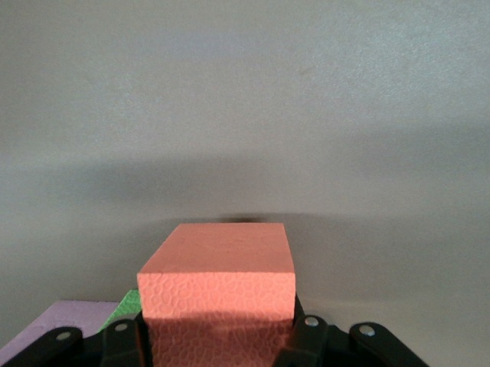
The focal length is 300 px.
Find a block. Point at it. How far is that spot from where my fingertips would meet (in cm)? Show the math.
Where the fingertips would meet: at (227, 292), depth ≈ 16.4 cm
Block: at (217, 286), depth ≈ 10.6 cm
Ahead = object depth − fingertip depth = 10.6 − 16.4 = -5.8 cm
Right of the fingertips ≈ 0.0 cm
Down from the fingertips ≈ -2.3 cm
Straight-line distance = √(ahead² + right² + down²) = √((-5.8)² + 0.0² + (-2.3)²) = 6.2 cm
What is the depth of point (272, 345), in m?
0.112
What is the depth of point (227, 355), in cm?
11.2
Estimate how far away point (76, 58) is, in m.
0.188
